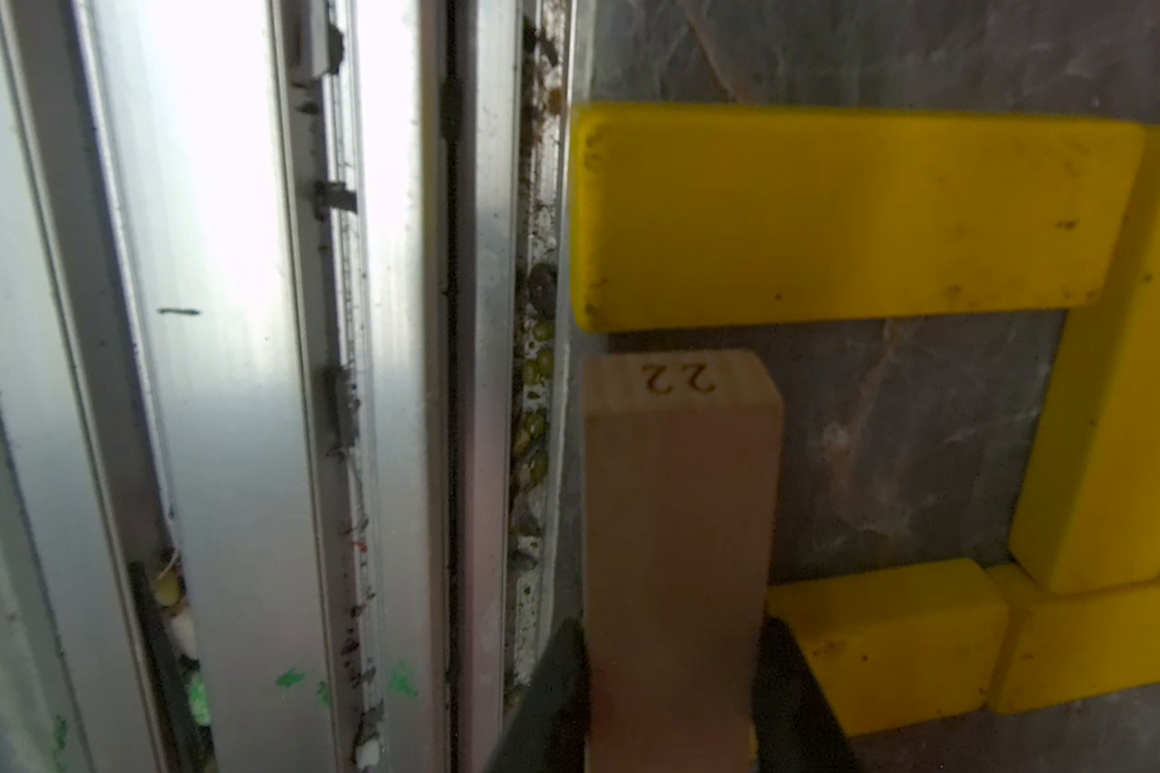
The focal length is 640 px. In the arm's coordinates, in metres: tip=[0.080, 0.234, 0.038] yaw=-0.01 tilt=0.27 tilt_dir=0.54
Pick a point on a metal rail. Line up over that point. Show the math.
Metal rail: at (395, 240)
Going straight down, the gripper lands at: (666, 664)
Offset right in the picture ≈ -0.037 m
Offset up in the picture ≈ 0.056 m
Picture right, in the arm's axes = (cos(yaw), sin(yaw)) = (cos(-0.01), sin(-0.01)) = (1.000, -0.010)
Picture up, in the arm's axes = (-sin(yaw), cos(yaw)) = (0.010, 1.000)
Move = offset right × picture right + offset up × picture up = -0.037 × (1.000, -0.010) + 0.056 × (0.010, 1.000) = (-0.036, 0.056) m
Goal = tip + move = (0.080, 0.234) + (-0.036, 0.056) = (0.044, 0.290) m
Distance to move = √((-0.036)² + 0.056²) = 0.067 m
Lined up before moving (within 0.02 m)? 0.067 ≥ 0.02, so no
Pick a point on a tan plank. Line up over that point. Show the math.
Tan plank: at (678, 532)
Going straight down, the gripper lands at: (666, 664)
Offset right in the picture ≈ 0.001 m
Offset up in the picture ≈ 0.026 m
Picture right, in the arm's axes = (cos(yaw), sin(yaw)) = (cos(-0.01), sin(-0.01)) = (1.000, -0.010)
Picture up, in the arm's axes = (-sin(yaw), cos(yaw)) = (0.010, 1.000)
Move = offset right × picture right + offset up × picture up = 0.001 × (1.000, -0.010) + 0.026 × (0.010, 1.000) = (0.001, 0.026) m
Goal = tip + move = (0.080, 0.234) + (0.001, 0.026) = (0.081, 0.260) m
Distance to move = √(0.001² + 0.026²) = 0.026 m
Lined up before moving (within 0.02 m)? 0.026 ≥ 0.02, so no
